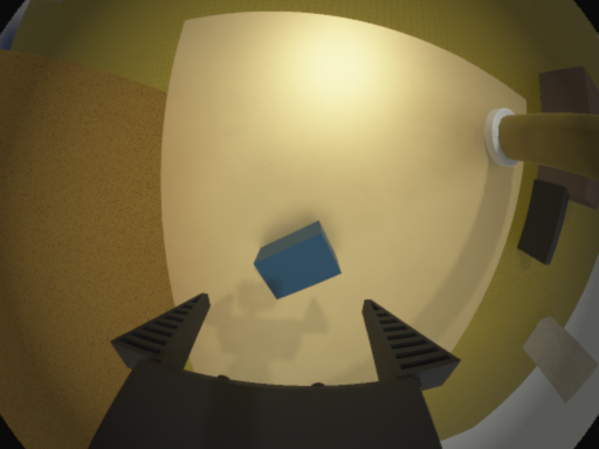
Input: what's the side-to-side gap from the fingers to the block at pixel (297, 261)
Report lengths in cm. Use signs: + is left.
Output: -0.6
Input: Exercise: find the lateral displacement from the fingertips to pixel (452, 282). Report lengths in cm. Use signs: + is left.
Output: -25.8
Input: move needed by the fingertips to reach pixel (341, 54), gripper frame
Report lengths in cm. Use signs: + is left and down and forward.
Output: [-5.6, -21.6, +15.1]
